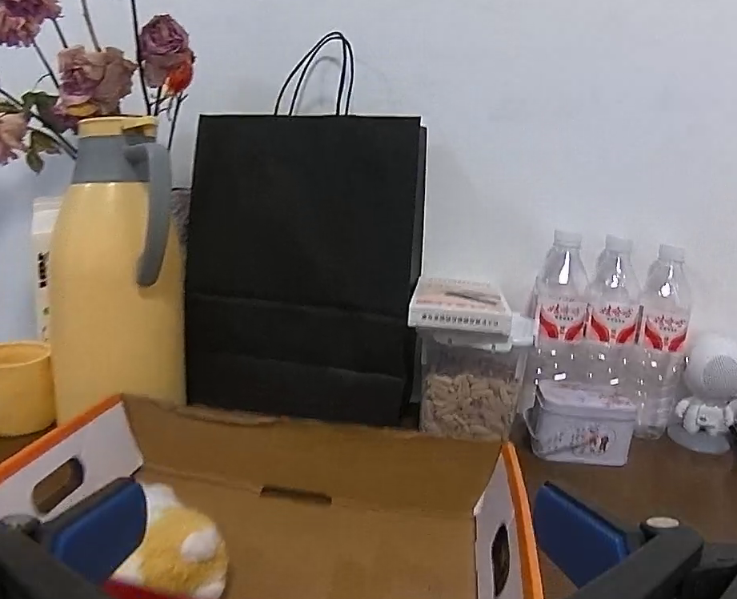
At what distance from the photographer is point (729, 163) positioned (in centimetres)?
61.4

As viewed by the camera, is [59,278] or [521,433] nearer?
[59,278]

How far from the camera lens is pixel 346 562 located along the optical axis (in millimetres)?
384

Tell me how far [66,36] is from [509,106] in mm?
625

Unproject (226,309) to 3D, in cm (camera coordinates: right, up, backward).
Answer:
(-15.4, -1.0, -63.7)

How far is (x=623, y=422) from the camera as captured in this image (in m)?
0.558

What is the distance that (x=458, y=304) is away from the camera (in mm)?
573

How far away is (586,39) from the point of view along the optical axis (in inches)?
24.55

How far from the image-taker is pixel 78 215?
0.500m

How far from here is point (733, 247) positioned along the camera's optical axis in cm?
62.9

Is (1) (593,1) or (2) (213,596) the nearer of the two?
(2) (213,596)

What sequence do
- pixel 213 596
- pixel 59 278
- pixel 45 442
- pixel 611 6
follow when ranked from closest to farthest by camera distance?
pixel 213 596 < pixel 45 442 < pixel 59 278 < pixel 611 6

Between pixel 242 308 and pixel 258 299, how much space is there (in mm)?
21

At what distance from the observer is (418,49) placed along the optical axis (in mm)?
661

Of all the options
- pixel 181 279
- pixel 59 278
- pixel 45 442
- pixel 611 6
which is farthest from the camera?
pixel 611 6

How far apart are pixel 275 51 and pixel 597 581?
0.724 m

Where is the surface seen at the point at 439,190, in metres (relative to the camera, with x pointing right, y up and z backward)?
(0.083, 0.128, -0.686)

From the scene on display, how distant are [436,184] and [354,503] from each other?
38.5 cm

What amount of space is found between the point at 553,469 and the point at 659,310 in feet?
0.736

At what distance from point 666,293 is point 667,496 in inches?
9.31

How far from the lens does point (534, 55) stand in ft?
2.096

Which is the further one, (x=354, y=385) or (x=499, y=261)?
(x=499, y=261)

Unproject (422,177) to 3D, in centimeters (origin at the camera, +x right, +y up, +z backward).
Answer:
(5.5, 12.3, -59.1)
